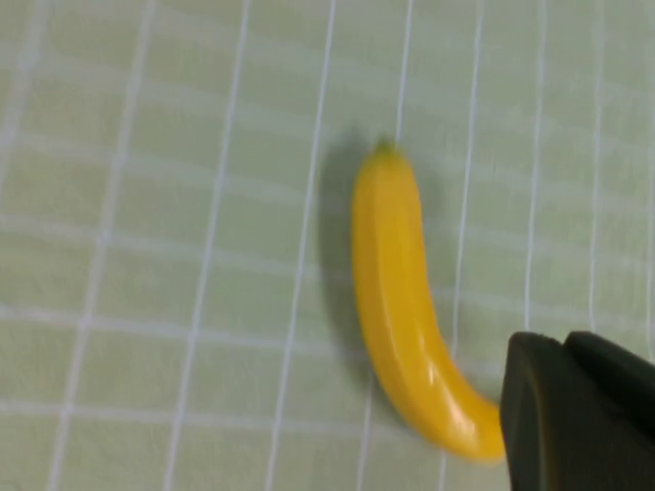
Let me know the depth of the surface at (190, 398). approx. 264 mm
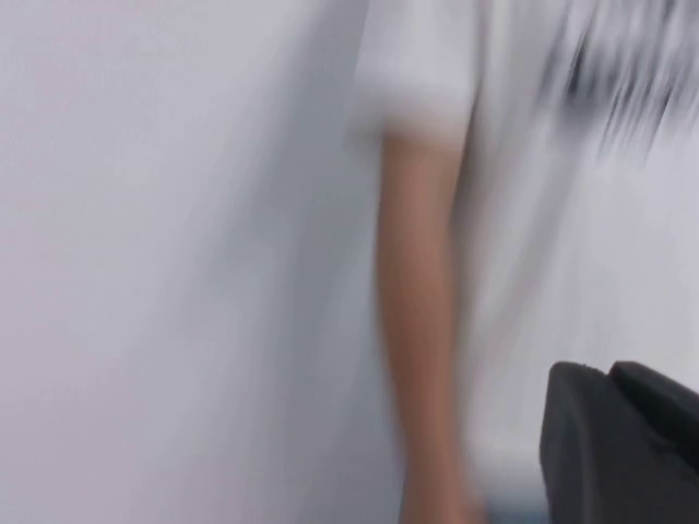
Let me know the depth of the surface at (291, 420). approx. 608 mm
